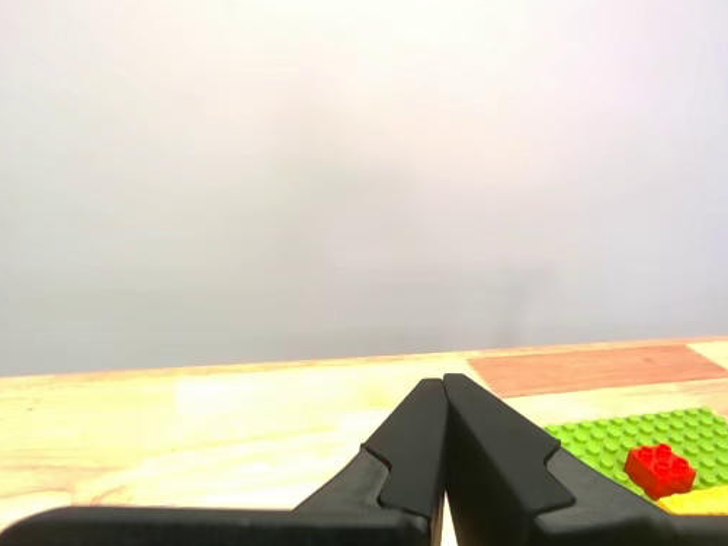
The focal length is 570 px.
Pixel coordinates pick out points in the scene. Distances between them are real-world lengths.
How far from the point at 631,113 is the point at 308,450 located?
1027mm

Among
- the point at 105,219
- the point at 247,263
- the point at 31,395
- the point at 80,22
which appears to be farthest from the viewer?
the point at 247,263

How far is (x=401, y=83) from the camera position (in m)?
0.995

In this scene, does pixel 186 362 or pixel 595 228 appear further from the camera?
pixel 595 228

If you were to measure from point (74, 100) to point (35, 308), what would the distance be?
13.55 inches

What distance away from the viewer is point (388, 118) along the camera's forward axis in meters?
1.009

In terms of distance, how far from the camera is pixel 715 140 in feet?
3.922

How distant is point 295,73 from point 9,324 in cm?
62.5

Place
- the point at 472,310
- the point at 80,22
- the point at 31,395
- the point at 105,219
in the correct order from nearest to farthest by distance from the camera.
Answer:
the point at 31,395
the point at 80,22
the point at 105,219
the point at 472,310

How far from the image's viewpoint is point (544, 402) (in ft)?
1.589

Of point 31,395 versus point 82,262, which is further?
point 82,262

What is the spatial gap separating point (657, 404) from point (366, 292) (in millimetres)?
666

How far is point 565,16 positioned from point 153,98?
0.726 meters

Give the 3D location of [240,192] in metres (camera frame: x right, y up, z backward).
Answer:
(-0.208, 0.136, -0.984)

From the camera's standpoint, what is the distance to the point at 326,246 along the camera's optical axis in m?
1.055

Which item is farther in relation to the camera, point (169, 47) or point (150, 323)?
point (150, 323)

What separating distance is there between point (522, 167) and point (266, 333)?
0.584 meters

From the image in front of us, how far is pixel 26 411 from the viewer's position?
1.382ft

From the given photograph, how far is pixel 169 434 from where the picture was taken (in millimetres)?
403

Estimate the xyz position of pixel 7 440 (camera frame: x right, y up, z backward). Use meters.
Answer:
(-0.239, -0.113, -0.387)

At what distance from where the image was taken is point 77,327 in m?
0.984

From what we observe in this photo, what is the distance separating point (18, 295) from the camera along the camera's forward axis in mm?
946

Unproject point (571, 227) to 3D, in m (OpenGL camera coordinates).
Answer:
(0.433, 0.095, -1.178)
